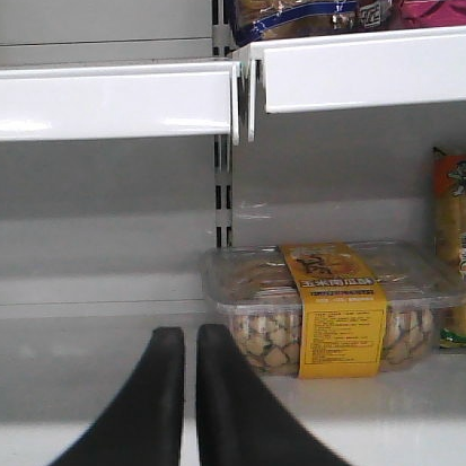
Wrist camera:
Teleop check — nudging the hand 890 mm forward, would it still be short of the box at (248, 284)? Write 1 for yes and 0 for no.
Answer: 0
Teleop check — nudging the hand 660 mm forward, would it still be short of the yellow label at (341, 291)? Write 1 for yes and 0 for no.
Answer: 0
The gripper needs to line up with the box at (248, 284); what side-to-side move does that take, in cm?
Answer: It comes to 6.4 cm to the right.
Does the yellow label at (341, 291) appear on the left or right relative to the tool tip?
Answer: right
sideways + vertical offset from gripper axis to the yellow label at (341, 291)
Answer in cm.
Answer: Move the gripper 14.2 cm to the right and 16.1 cm down.
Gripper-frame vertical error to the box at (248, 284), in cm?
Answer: The gripper's vertical error to the box at (248, 284), expressed in its own frame, is 17.2 cm down.
